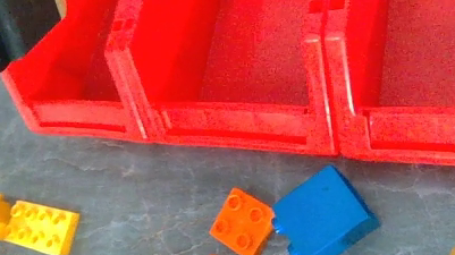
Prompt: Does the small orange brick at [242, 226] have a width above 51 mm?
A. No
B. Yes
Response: A

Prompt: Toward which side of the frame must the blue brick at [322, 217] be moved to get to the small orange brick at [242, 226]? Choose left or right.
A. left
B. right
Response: A

